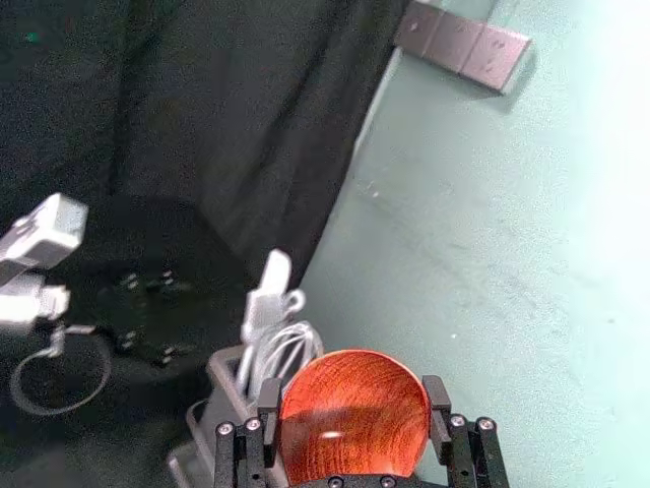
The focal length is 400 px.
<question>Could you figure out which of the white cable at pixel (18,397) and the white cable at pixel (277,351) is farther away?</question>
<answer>The white cable at pixel (18,397)</answer>
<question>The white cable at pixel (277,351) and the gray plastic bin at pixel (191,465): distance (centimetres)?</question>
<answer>20.0 centimetres</answer>
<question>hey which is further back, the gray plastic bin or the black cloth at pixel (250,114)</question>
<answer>The black cloth</answer>
